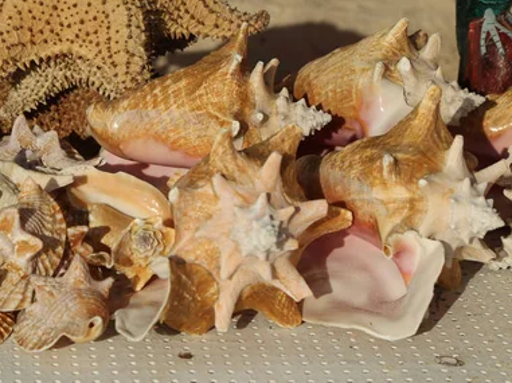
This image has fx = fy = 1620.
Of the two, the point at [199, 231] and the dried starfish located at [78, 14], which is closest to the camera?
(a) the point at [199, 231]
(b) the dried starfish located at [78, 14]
(a)
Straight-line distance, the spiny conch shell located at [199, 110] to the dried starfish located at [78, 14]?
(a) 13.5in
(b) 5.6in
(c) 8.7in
(b)
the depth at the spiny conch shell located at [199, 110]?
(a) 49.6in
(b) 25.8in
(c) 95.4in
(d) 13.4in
(a)
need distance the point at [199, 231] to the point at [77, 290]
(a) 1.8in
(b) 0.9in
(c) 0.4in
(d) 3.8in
(d)
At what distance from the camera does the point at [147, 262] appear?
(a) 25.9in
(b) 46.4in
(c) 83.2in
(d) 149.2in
(b)
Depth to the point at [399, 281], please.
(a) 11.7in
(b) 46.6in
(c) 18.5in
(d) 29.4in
(b)
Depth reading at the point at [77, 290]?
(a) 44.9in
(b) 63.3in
(a)
